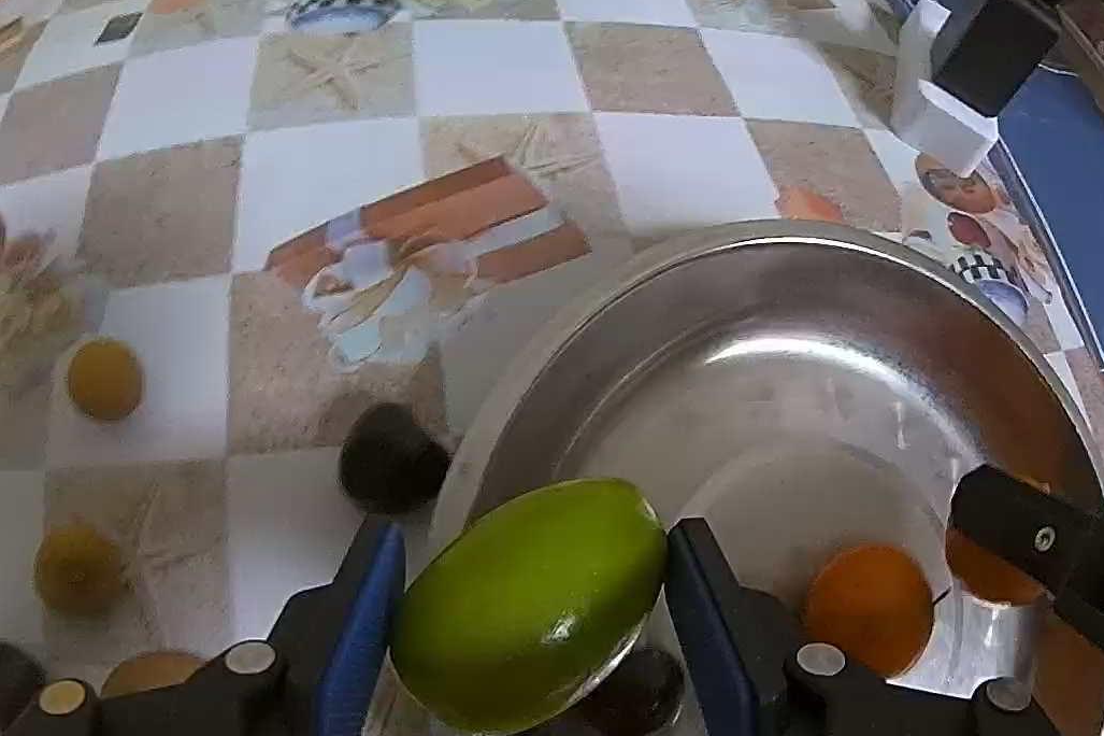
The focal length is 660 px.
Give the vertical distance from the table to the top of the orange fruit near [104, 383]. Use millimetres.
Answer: 19 mm
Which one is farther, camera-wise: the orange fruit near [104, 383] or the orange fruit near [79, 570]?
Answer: The orange fruit near [104, 383]
